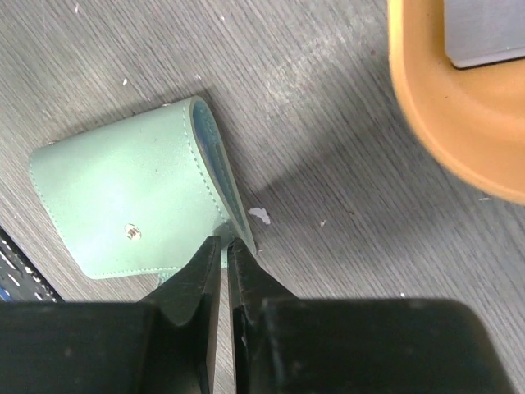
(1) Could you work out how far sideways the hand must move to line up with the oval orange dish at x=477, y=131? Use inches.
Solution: Close to 2.7 inches to the right.
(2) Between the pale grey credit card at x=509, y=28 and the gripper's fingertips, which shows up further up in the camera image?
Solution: The pale grey credit card at x=509, y=28 is further up in the camera image.
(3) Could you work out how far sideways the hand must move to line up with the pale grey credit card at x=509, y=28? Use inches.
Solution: Close to 2.9 inches to the right.
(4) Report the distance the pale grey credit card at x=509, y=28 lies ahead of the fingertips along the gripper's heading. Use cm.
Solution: 0.7 centimetres ahead.
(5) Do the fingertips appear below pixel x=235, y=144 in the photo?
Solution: Yes.
